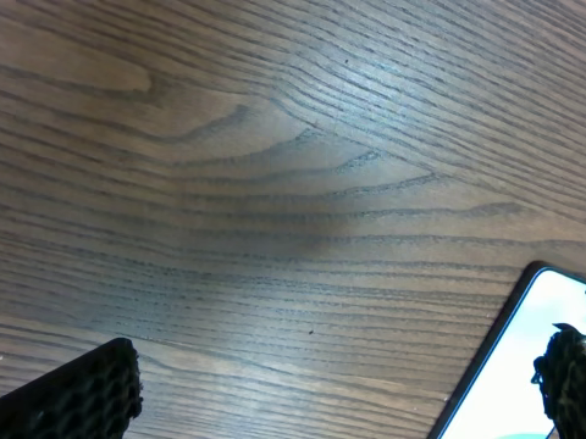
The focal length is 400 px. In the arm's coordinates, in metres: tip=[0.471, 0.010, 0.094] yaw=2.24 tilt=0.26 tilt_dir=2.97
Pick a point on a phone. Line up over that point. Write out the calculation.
Phone: pixel (495, 410)
Going straight down, the gripper lands at: (288, 231)
Offset right in the image ≈ 0.123 m
Offset up in the image ≈ -0.119 m
Image right, in the arm's axes = (cos(yaw), sin(yaw)) = (cos(2.24), sin(2.24)) = (-0.620, 0.784)
Image up, in the arm's axes = (-sin(yaw), cos(yaw)) = (-0.784, -0.620)
Move = offset right × image right + offset up × image up = 0.123 × (-0.620, 0.784) + (-0.119) × (-0.784, -0.620) = (0.017, 0.170) m
Target = tip + move = (0.471, 0.010) + (0.017, 0.170) = (0.488, 0.180) m
Length of the move = √(0.017² + 0.170²) = 0.171 m
Already lined up (within 0.02 m)? 0.171 ≥ 0.02, so no
